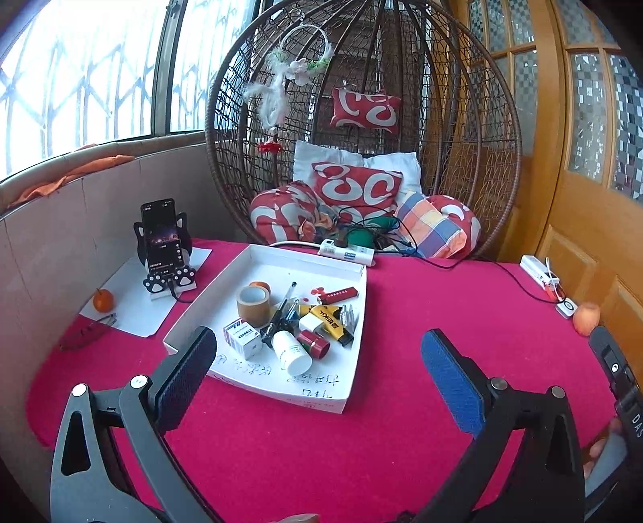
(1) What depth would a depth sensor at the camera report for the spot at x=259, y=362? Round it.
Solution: 32 centimetres
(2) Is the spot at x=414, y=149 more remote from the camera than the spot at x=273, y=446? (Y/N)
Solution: Y
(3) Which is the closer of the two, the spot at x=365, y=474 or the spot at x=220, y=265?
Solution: the spot at x=365, y=474
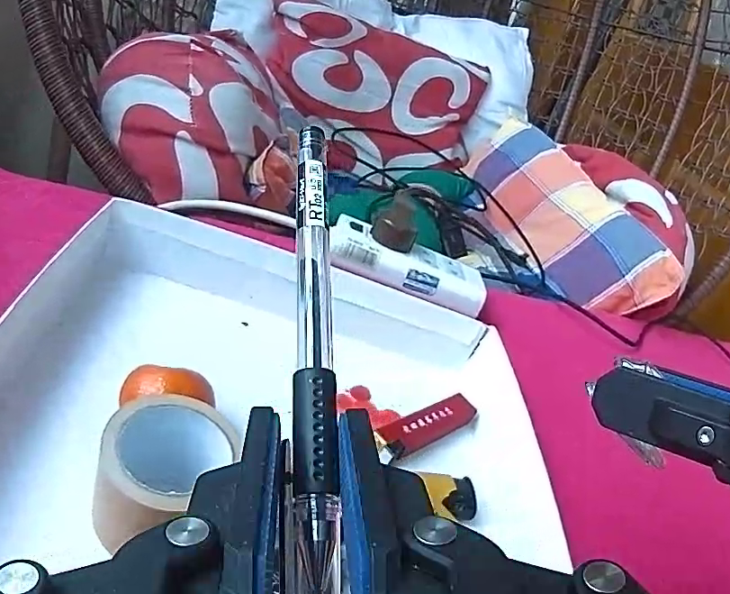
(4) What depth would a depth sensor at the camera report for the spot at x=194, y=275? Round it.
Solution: 32 centimetres
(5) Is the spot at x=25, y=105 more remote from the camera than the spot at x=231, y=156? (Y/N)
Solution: Y
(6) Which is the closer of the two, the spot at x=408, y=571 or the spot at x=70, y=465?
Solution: the spot at x=408, y=571
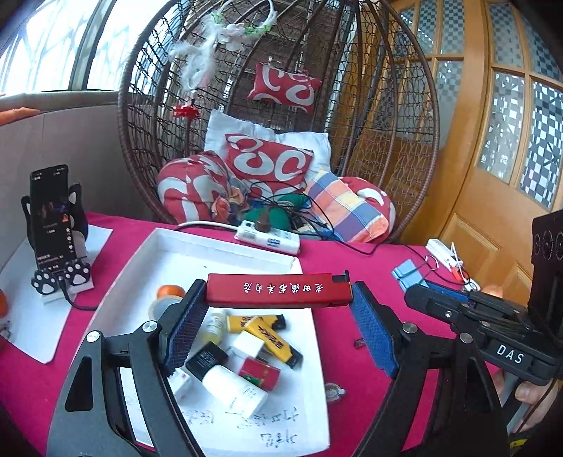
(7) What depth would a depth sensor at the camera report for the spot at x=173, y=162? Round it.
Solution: 47 centimetres
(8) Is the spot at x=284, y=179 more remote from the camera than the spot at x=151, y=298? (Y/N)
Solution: Y
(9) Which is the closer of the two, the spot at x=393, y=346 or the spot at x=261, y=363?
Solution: the spot at x=393, y=346
